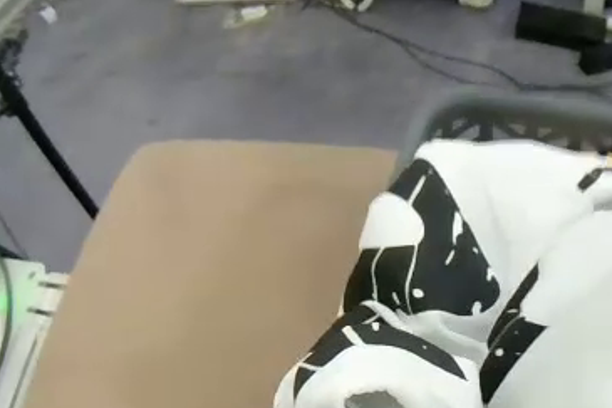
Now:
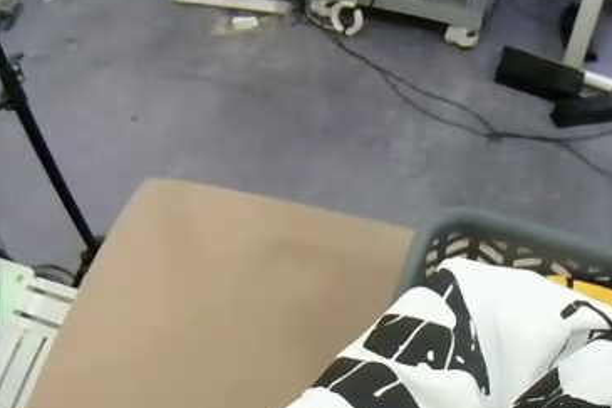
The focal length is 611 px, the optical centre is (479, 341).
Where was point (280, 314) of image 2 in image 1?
[286, 261]
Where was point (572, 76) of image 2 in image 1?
[594, 23]
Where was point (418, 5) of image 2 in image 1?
out of view
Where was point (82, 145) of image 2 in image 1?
[104, 155]
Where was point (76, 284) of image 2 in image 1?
hidden
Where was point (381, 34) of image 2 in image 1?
[393, 6]
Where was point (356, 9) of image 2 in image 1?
out of view
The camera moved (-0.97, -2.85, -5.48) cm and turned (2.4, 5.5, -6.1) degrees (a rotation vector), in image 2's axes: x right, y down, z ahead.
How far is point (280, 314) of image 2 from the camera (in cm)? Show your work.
Match in image 1: (286, 261)
Lens distortion: too large to triangulate
Depth by eye: about 38.8 cm
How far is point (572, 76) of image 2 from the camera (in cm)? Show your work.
Match in image 1: (594, 23)
Lens distortion: too large to triangulate
Depth by eye: about 178.5 cm
